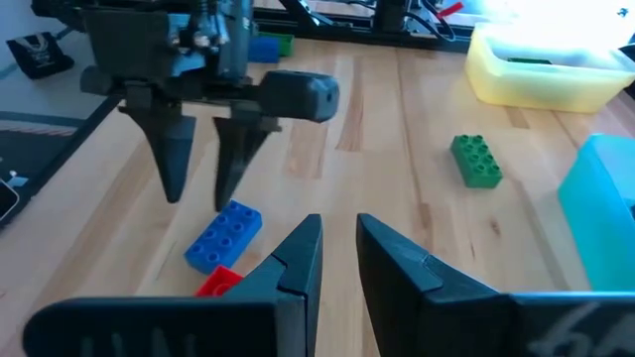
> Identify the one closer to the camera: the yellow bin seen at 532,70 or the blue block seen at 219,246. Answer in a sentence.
It's the blue block.
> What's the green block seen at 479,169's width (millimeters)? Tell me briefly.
About 36 millimetres across.
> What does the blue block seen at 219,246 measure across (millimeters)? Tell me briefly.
Best guess: 35 millimetres.
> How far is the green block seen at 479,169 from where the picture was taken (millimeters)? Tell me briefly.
Somewhere near 332 millimetres.
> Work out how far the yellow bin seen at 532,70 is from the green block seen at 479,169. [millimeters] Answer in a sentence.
It comes to 181 millimetres.
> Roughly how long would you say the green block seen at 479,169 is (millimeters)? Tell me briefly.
Looks like 63 millimetres.
